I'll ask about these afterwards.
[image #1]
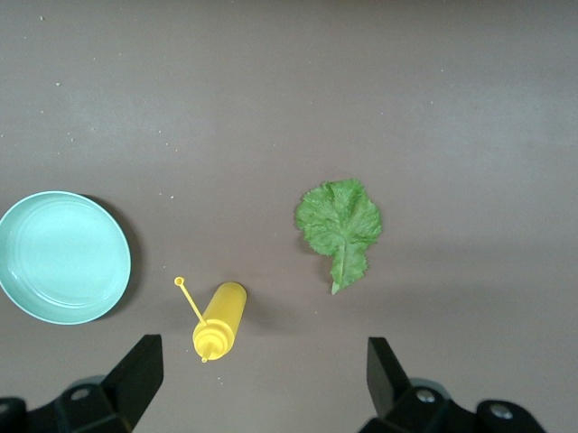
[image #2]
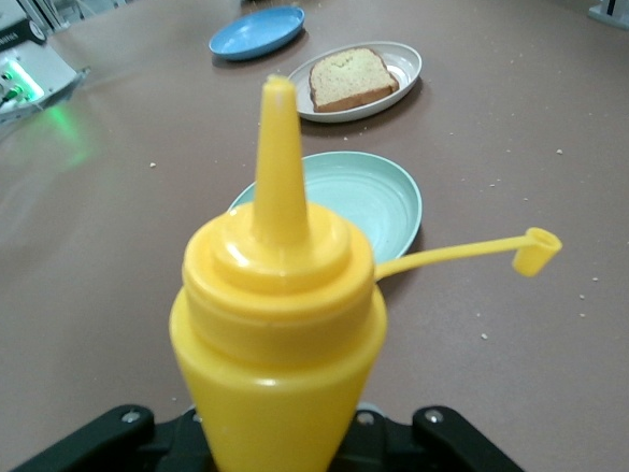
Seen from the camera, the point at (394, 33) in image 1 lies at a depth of 19 inches.
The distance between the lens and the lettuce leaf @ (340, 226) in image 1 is 20 inches.
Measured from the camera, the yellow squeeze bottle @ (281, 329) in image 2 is 3 inches away.
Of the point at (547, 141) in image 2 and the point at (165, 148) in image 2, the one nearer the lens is the point at (547, 141) in image 2.
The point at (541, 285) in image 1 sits 21 inches from the camera.
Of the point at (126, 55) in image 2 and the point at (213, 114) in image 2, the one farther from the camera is the point at (126, 55) in image 2.
